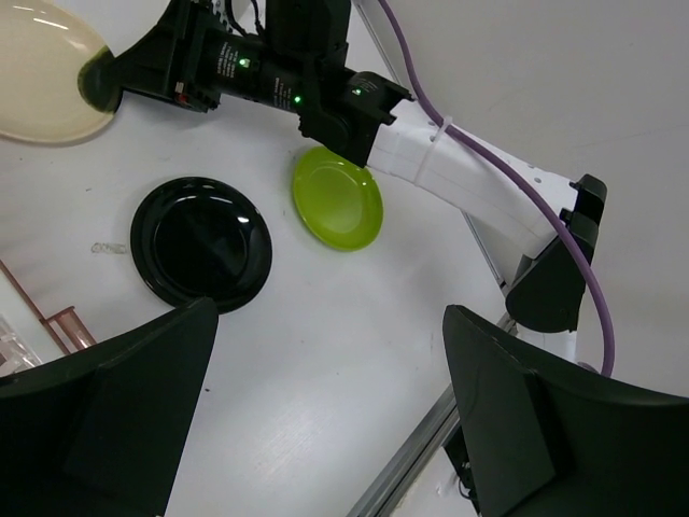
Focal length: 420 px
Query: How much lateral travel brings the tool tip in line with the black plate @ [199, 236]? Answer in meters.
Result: Left: 0.149 m.
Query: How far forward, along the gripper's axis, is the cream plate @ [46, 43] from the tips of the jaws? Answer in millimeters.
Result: 340 mm.
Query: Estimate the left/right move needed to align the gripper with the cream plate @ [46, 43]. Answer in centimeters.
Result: Left: 28.7 cm.
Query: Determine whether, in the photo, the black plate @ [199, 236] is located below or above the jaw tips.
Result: Above.
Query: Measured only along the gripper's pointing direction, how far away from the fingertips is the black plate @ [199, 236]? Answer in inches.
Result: 8.7 in.
